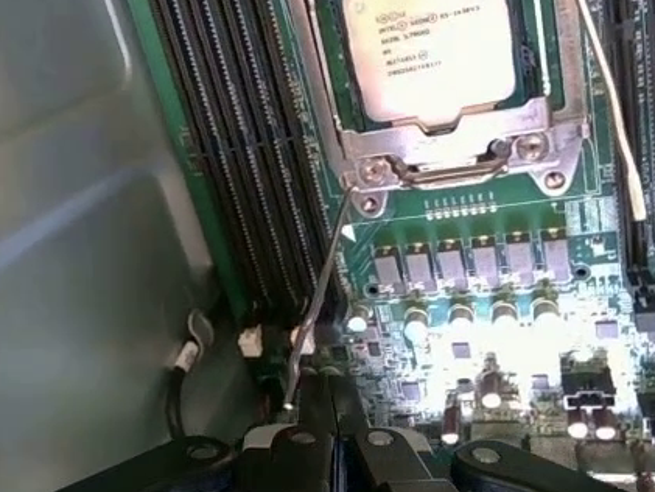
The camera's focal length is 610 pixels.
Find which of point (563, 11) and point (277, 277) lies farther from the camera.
point (277, 277)

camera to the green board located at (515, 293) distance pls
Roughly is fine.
21 cm

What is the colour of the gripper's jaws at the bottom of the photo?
Mainly black.

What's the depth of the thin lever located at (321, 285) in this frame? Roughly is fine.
21 cm

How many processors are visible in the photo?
There is one processor visible.

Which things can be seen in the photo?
The photo shows a circuit board with a processor in its socket, memory slots, thin metal levers, a cable, a metal panel and the black jaws of a gripper.

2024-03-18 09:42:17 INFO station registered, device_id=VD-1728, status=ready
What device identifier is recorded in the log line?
VD-1728

